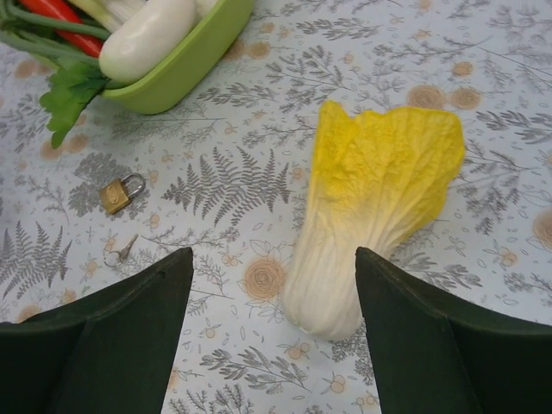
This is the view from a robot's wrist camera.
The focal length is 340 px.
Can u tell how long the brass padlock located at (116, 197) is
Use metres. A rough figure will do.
About 0.06 m.

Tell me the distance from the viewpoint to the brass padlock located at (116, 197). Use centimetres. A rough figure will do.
Close to 41 cm.

